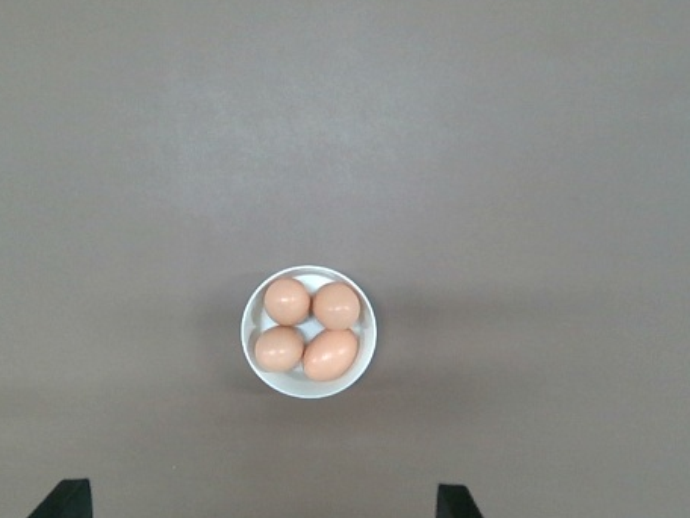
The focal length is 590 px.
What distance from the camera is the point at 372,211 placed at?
0.552 m

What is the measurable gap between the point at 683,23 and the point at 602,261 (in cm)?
22.1

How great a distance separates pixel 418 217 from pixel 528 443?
24.7 cm

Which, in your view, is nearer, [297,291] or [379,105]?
[297,291]

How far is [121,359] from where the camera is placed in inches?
21.89

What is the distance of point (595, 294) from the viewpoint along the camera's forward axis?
0.566m

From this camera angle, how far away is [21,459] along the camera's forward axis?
0.561 meters

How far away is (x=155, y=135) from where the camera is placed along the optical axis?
539 millimetres

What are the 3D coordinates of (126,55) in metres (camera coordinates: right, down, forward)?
(-0.201, -0.187, 0.532)

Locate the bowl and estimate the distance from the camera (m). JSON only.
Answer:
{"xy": [254, 365], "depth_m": 0.514}

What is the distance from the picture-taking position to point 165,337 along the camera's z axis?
556 millimetres

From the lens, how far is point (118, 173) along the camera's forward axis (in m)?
0.541

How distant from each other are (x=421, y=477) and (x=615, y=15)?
465 mm

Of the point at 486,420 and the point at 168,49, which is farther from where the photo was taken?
the point at 486,420

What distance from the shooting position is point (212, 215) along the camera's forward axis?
0.547m

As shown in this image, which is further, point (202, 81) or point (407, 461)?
point (407, 461)

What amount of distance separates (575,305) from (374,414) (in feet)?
0.714

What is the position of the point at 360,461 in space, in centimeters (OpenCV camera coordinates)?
(1.5, 20.0, 57.3)
